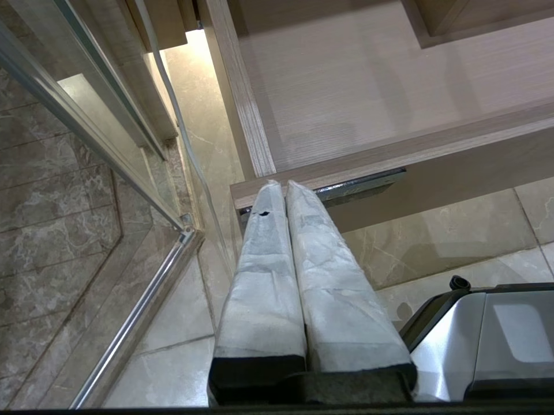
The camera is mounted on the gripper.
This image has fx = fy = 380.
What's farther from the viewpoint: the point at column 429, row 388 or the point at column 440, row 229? the point at column 440, row 229
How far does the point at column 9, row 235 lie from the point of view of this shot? 573mm
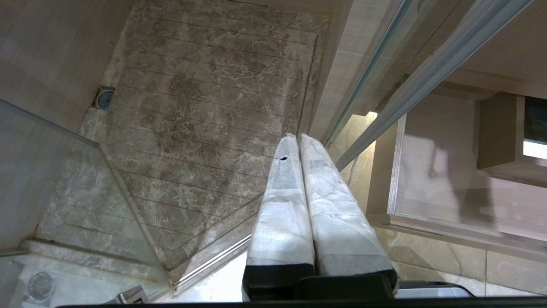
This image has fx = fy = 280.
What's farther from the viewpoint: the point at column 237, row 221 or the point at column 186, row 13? the point at column 186, row 13
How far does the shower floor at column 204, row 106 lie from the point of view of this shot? 963mm
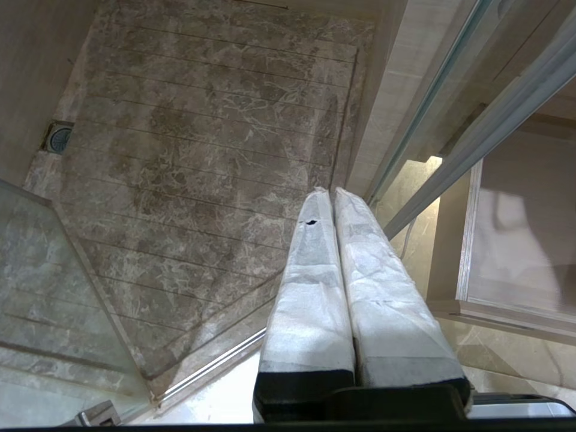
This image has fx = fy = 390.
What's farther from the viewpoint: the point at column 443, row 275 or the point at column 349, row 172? the point at column 349, row 172
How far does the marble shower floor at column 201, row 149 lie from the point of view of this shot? 969mm
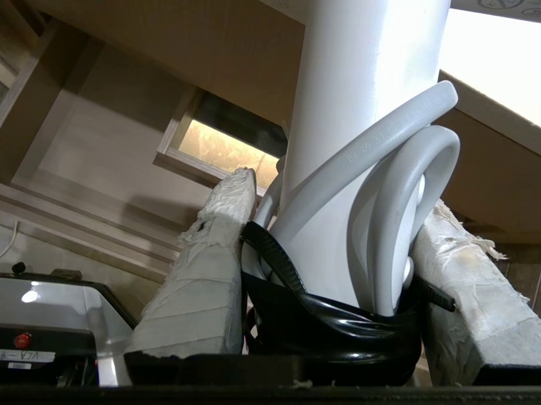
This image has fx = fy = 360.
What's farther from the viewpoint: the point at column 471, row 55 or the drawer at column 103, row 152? the drawer at column 103, row 152
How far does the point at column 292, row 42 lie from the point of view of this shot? 395mm
